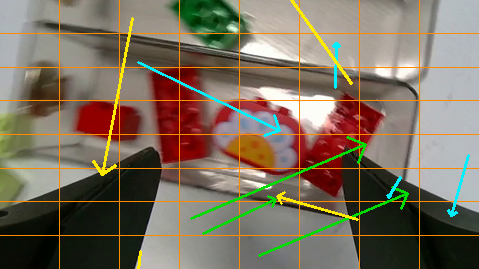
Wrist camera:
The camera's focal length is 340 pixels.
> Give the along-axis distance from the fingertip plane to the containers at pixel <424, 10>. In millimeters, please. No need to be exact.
102 mm
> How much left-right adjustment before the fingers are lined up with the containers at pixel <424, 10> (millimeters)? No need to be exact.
right 104 mm
